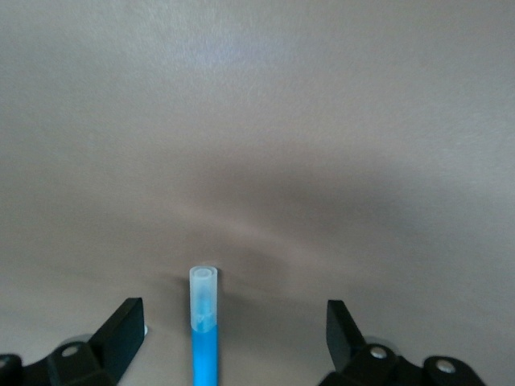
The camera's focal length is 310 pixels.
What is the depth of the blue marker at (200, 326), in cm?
17.4
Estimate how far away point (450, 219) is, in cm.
16.5
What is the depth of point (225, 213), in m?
0.169
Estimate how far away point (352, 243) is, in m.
0.170
